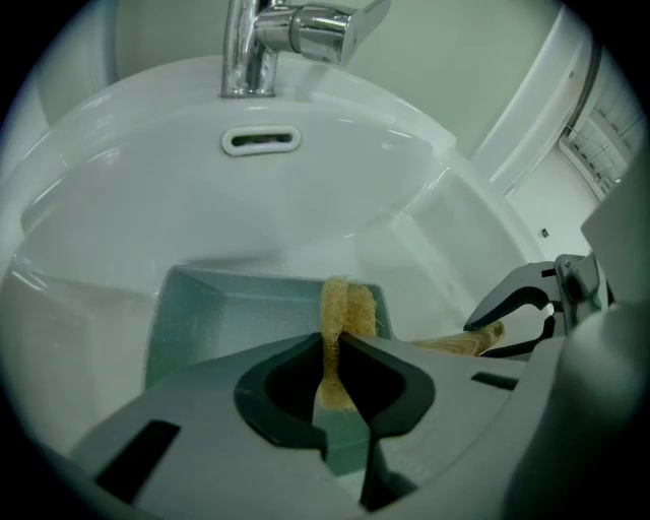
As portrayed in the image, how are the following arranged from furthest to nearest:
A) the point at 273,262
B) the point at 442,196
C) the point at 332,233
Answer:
the point at 442,196, the point at 332,233, the point at 273,262

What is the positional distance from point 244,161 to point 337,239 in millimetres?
137

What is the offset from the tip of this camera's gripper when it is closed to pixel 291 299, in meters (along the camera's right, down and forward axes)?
(-0.042, -0.014, 0.038)

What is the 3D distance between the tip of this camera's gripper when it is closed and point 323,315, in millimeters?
18

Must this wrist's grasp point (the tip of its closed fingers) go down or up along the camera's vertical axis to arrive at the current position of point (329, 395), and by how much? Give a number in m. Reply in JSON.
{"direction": "down", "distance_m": 0.048}

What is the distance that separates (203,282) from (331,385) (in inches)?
5.38

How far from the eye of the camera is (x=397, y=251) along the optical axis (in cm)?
21.9

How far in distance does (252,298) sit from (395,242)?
21.0cm

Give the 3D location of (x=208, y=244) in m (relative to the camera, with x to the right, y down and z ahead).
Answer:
(-0.103, -0.014, 0.115)

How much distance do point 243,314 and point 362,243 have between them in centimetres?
16.7

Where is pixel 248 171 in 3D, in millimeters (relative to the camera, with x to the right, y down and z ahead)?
(-56, -64, 95)

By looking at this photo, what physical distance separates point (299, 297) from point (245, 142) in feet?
0.446

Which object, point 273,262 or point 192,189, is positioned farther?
point 273,262

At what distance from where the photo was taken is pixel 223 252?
129 millimetres

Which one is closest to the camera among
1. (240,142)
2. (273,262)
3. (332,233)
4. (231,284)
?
(240,142)

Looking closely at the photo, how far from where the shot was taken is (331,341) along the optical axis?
9.6cm

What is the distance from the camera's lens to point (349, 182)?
14.7 cm

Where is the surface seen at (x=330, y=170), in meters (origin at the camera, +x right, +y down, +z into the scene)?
(0.004, -0.081, 0.126)

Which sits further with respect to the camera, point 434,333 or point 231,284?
point 434,333

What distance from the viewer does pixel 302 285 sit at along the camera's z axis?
138mm

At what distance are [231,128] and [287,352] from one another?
0.440 feet

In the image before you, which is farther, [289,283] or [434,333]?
[434,333]

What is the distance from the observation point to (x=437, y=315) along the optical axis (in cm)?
18.3

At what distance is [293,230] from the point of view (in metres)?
0.155

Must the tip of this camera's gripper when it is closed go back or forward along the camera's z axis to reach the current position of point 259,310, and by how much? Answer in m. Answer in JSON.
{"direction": "forward", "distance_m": 0.026}

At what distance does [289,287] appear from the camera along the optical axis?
0.138 metres

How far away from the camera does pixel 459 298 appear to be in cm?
20.0
